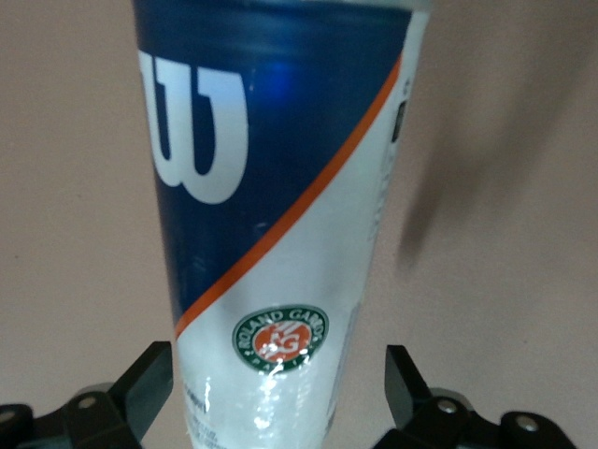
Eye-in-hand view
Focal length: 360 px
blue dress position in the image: No blue dress visible
